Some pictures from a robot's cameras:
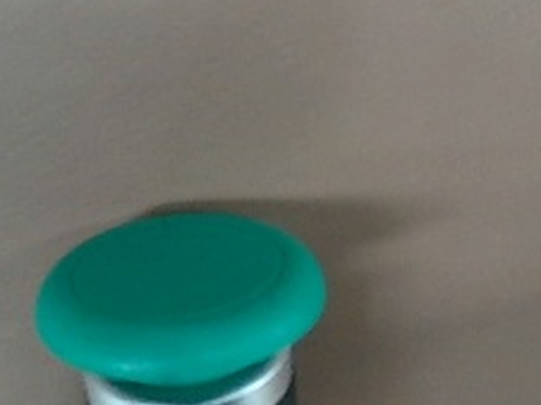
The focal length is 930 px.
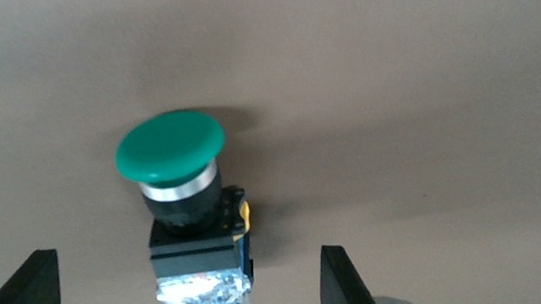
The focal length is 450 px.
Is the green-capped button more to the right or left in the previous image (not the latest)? left
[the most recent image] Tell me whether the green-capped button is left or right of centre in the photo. left
